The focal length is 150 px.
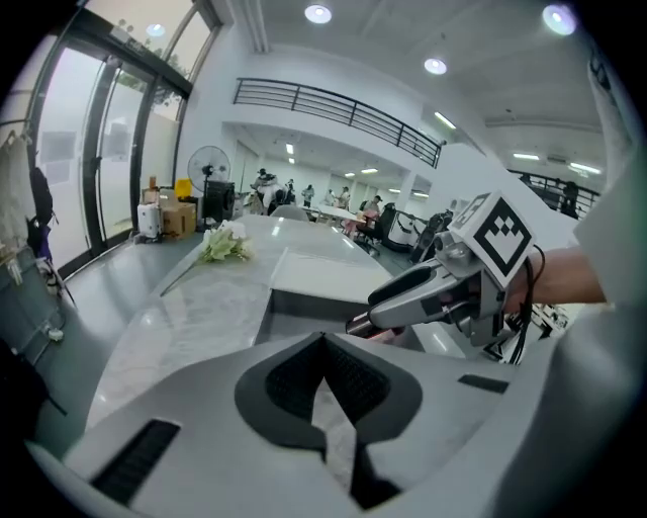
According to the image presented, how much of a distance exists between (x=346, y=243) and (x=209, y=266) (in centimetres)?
62.6

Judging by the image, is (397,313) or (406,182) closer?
(397,313)

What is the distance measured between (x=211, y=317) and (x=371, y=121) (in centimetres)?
493.7

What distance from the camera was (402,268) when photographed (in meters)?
2.871

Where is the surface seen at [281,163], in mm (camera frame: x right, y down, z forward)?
(-1413, -3310, 4788)

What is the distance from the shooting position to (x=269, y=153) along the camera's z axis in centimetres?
455.6

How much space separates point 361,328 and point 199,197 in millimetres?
3545

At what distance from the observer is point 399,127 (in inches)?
126.54

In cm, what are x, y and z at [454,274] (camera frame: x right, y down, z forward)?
(12.5, 1.6, 11.7)

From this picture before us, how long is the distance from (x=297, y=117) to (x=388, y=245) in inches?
158.53

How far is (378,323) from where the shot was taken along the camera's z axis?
151mm

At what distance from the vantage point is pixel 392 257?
3.363 meters

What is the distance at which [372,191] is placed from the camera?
503.9cm

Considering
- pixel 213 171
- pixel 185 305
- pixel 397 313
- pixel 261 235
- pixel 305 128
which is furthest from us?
pixel 305 128

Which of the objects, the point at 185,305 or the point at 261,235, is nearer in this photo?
the point at 185,305

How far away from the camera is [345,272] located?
0.324 m

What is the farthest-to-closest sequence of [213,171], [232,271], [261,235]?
[213,171] > [261,235] > [232,271]

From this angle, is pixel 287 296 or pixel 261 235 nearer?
pixel 287 296

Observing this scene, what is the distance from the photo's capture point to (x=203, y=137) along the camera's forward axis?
218.2 centimetres

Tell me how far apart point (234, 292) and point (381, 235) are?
10.846ft

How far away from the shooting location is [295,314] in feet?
0.865

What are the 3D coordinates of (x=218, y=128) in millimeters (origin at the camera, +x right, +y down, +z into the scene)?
(-2411, -3015, 2530)

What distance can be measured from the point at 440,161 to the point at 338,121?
3.259 m
